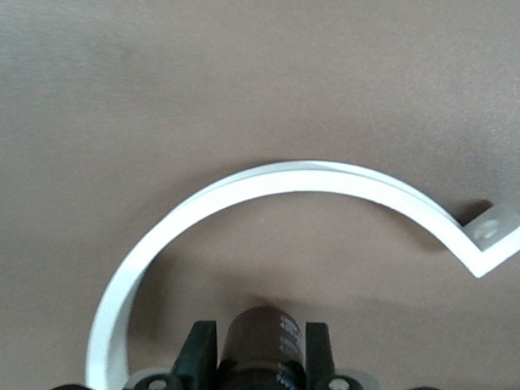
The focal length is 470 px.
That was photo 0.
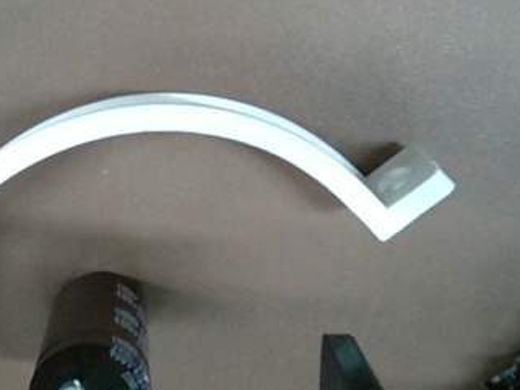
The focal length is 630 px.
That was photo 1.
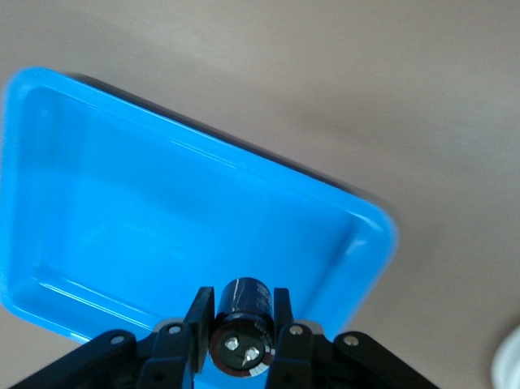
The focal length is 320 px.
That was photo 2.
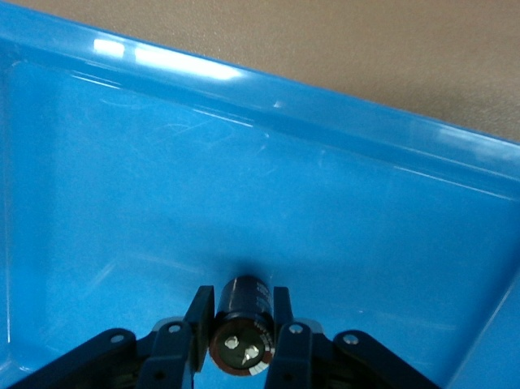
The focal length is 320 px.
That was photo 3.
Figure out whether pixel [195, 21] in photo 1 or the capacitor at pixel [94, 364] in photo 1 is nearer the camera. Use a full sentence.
Measured from the camera, the closer of the capacitor at pixel [94, 364] in photo 1 and pixel [195, 21] in photo 1 is the capacitor at pixel [94, 364] in photo 1.
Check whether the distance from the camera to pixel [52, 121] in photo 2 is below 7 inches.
no
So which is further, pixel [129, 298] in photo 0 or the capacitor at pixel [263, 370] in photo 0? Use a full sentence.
Checking pixel [129, 298] in photo 0 against the capacitor at pixel [263, 370] in photo 0, the farther from the camera turns out to be pixel [129, 298] in photo 0.
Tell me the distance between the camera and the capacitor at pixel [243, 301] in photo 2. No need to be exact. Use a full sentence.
Seen from the camera, the capacitor at pixel [243, 301] in photo 2 lies at a depth of 6 inches.
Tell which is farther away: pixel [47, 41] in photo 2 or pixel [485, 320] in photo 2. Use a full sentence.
In terms of distance to the camera, between pixel [47, 41] in photo 2 and pixel [485, 320] in photo 2 the larger belongs to pixel [485, 320] in photo 2.
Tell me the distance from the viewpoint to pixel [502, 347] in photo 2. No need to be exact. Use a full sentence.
From where the picture was taken, pixel [502, 347] in photo 2 is about 12 inches away.
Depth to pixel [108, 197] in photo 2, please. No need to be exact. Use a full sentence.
The picture puts pixel [108, 197] in photo 2 at a depth of 12 inches.
